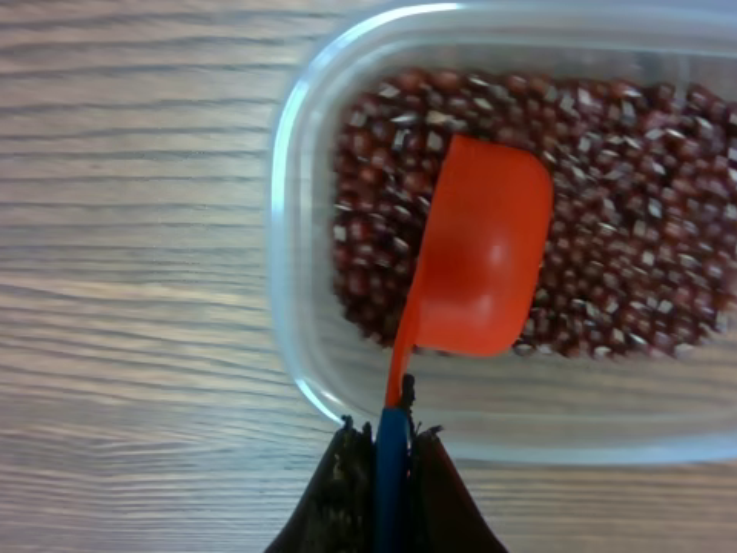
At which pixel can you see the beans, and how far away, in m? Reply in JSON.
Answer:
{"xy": [637, 231], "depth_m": 0.162}

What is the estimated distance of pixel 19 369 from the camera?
8.54 inches

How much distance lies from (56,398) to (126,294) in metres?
0.060

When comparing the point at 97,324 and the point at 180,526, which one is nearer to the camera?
the point at 97,324

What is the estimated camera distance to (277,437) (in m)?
0.221

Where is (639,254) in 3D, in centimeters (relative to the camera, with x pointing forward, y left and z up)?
(16.2, -9.2, 0.8)

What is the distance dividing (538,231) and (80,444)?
0.213 metres

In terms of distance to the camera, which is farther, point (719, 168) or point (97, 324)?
point (97, 324)

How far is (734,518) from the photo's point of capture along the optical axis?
8.84 inches

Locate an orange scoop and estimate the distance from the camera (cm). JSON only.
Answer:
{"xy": [476, 248], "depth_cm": 14.0}

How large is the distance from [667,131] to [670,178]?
0.052 feet

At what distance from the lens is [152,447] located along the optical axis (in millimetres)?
225

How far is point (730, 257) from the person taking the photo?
155 millimetres

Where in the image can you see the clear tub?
(286, 201)

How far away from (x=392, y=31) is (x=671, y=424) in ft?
0.660

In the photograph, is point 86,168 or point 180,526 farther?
point 180,526

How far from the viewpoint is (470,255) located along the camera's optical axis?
14.0 centimetres

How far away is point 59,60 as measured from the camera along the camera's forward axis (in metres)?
0.181

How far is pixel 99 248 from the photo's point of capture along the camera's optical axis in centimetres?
20.0

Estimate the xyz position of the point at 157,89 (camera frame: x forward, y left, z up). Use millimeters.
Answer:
(182, 75, 67)
